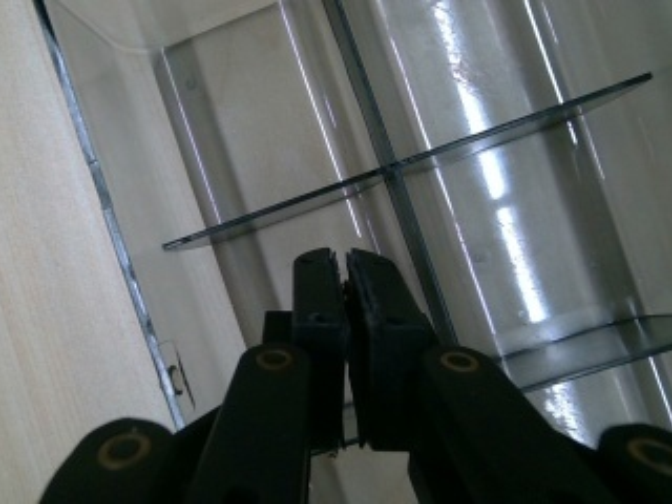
Estimate the distance between the camera and the surface at (534,223). (in inches) -> Estimated at 5.2 inches.
Checking: how far is the surface at (383,183) from my camera right now, in inches? -> I'd say 5.2 inches.
Which has the lower depth value, the surface at (555,393) or the surface at (442,379)? -> That would be the surface at (442,379).
Distance, the surface at (534,223) to the surface at (555,393), in inches? -> Straight line: 1.9 inches.
Roughly how far is the surface at (442,379) from the surface at (637,316) in the actual scene, in inches? -> About 3.7 inches.
Let me know the depth of the surface at (654,376). (in inches) -> Estimated at 5.3 inches.
what depth is the surface at (446,263) at
(in inches) -> Its depth is about 5.3 inches.
Camera-to-surface at (637,316) range, in inches? -> Somewhere near 5.2 inches.
